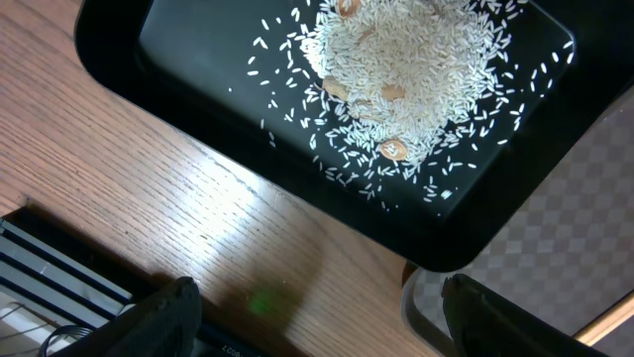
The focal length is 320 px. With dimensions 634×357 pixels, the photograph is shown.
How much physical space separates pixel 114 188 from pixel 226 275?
10.8 centimetres

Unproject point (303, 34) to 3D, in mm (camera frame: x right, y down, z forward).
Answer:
(-10, -92, 205)

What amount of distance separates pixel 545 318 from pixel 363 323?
15.9 centimetres

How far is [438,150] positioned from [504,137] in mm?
48

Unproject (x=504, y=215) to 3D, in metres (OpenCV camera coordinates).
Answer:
(0.122, 0.024, 0.210)

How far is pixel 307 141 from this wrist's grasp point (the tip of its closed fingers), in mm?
145

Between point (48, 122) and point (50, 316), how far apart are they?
0.151 meters

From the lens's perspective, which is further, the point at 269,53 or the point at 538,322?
the point at 269,53

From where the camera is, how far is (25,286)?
239 millimetres

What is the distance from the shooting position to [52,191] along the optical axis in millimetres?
240

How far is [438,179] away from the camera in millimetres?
237

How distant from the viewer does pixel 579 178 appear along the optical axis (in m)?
0.238

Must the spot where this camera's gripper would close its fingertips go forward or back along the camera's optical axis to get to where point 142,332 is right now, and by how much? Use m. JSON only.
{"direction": "back", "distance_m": 0.030}

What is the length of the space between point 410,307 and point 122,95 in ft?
0.838

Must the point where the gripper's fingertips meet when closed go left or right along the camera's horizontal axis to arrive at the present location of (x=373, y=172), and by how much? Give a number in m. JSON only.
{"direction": "right", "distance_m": 0.041}

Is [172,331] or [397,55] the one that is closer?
[172,331]

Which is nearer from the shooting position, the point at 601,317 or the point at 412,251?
the point at 412,251

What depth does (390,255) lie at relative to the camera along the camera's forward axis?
26.0 cm

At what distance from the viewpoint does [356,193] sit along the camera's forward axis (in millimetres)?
240

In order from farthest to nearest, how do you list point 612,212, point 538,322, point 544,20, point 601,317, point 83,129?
point 601,317 → point 612,212 → point 83,129 → point 544,20 → point 538,322

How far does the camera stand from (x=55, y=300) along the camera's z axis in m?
0.243

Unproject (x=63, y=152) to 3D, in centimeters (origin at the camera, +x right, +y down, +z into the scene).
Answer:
(-18.5, -2.0, 23.0)

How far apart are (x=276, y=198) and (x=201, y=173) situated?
58mm

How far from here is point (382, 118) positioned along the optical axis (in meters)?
0.220

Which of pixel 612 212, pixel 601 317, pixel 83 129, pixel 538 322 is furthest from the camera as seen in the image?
pixel 601 317

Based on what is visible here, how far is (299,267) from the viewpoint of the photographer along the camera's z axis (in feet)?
0.863

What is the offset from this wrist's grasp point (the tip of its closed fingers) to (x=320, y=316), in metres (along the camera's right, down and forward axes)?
(0.002, 0.086, 0.184)
